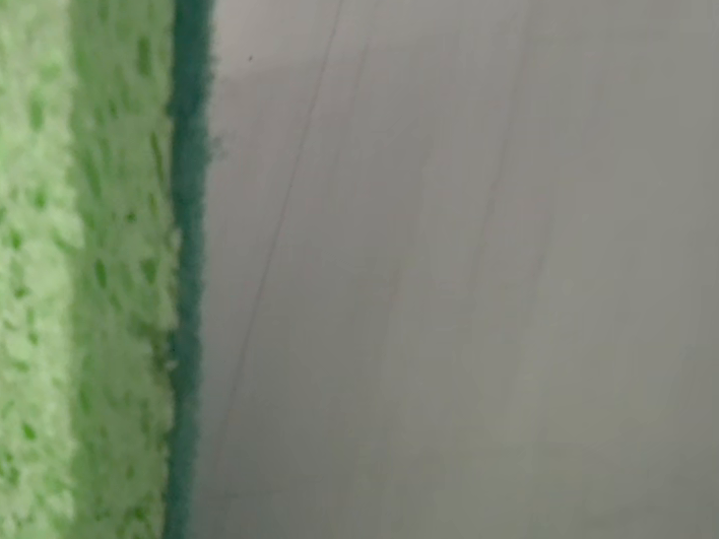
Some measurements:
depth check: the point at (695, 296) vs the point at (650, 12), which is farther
the point at (650, 12)
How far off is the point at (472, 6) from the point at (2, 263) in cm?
9.8 cm
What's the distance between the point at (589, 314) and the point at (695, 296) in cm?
1.1 cm
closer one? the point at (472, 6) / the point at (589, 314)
the point at (589, 314)
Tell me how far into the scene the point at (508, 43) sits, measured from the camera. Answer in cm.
13.3 cm
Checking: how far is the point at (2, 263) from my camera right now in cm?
6.7 cm
